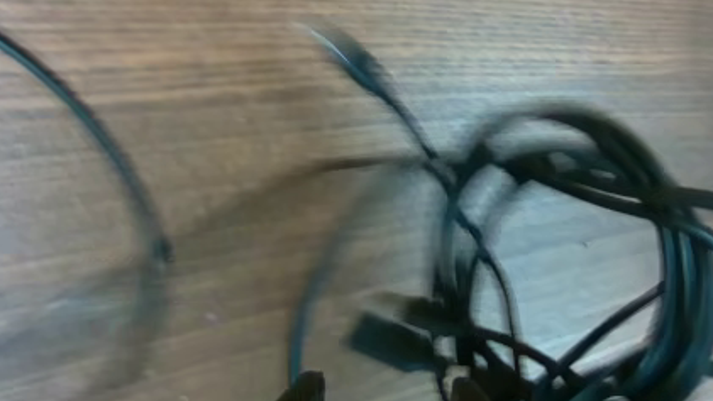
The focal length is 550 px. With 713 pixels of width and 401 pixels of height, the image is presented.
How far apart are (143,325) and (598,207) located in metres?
0.212

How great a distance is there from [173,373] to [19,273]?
0.188 feet

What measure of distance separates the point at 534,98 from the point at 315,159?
108mm

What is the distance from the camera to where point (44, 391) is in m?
0.175

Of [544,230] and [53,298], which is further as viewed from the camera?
[544,230]

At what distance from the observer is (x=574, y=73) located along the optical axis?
9.95 inches

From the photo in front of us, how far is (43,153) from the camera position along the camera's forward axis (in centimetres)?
16.8

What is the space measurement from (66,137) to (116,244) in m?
0.036

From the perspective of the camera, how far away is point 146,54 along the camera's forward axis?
0.581 ft

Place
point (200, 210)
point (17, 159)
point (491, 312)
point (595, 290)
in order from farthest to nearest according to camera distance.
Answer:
point (595, 290)
point (491, 312)
point (200, 210)
point (17, 159)

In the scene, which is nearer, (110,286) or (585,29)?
(110,286)

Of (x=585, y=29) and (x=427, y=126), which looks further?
(x=585, y=29)

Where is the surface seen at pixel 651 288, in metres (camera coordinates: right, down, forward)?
(0.164, 0.049, 0.293)

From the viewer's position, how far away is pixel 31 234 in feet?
0.555

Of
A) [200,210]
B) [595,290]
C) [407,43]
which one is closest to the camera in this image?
[200,210]

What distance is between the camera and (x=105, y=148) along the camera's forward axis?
0.575 ft

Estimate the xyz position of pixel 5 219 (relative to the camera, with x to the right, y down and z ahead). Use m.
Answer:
(-0.102, 0.006, 0.166)

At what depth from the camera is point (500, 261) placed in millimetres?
246

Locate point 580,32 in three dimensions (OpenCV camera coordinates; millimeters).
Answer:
(105, -79, 252)

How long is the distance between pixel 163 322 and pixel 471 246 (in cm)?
12.7

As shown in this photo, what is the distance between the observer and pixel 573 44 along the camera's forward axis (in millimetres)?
250

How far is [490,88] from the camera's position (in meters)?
0.234
